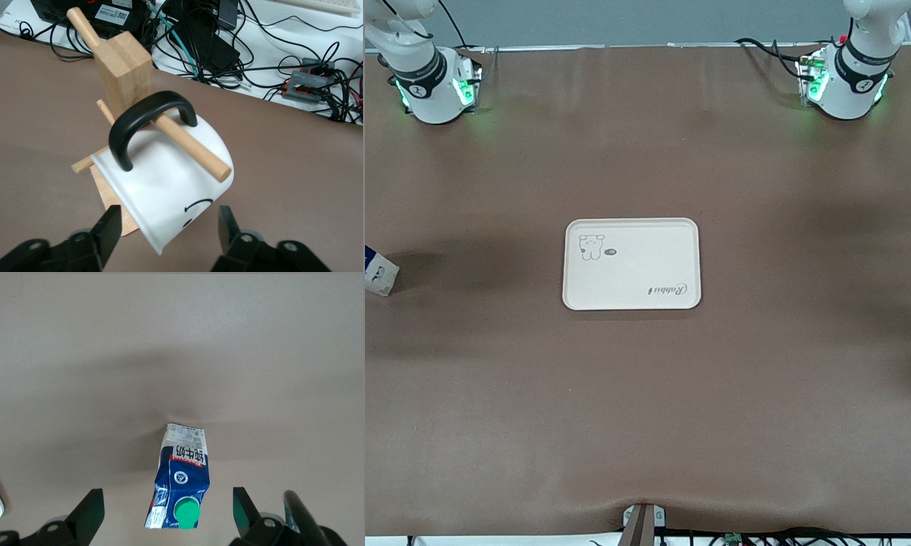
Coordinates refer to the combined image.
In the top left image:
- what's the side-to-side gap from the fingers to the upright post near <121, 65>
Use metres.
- About 0.024 metres left.
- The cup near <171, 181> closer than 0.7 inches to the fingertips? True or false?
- False.
